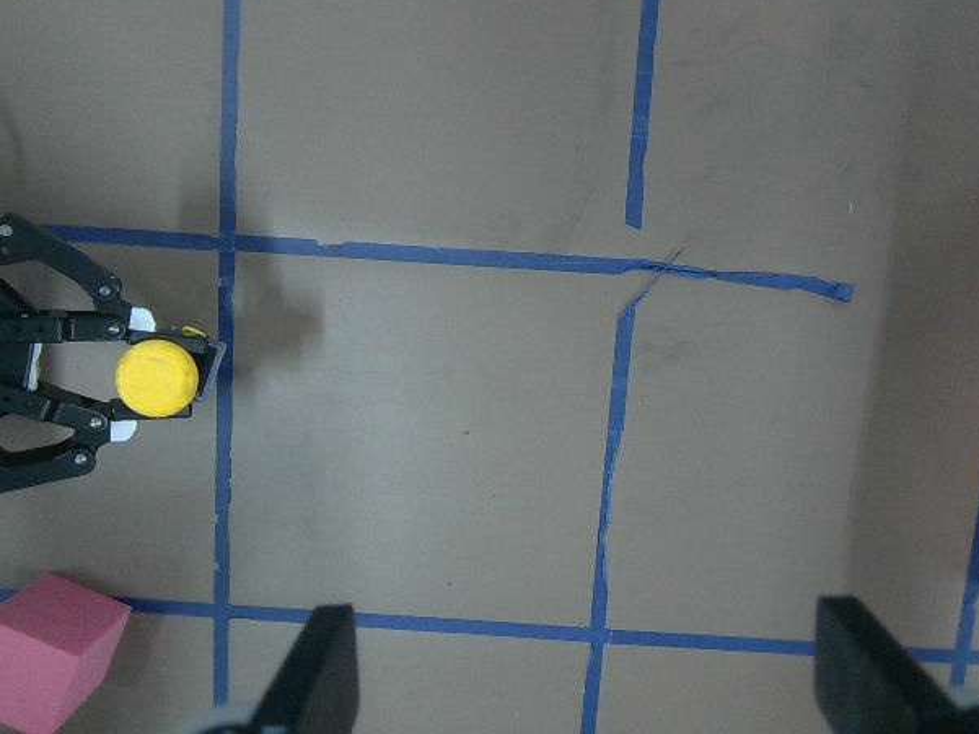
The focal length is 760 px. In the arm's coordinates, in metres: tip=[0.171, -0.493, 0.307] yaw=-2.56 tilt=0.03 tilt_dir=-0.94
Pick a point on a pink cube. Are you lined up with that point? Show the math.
Pink cube: pixel (59, 627)
Spot straight below the gripper: (549, 403)
Gap right in the image ≈ -0.293 m
Gap up in the image ≈ -0.121 m
Image right, in the arm's axes = (cos(yaw), sin(yaw)) = (cos(-2.56), sin(-2.56)) = (-0.836, -0.549)
Image up, in the arm's axes = (-sin(yaw), cos(yaw)) = (0.549, -0.836)
Move = gap right × image right + gap up × image up = -0.293 × (-0.836, -0.549) + (-0.121) × (0.549, -0.836) = (0.179, 0.262) m
Goal = tip + move = (0.171, -0.493) + (0.179, 0.262) = (0.350, -0.231) m
Length of the move = √(0.179² + 0.262²) = 0.317 m
Lined up (within 0.02 m)? 0.317 ≥ 0.02, so no
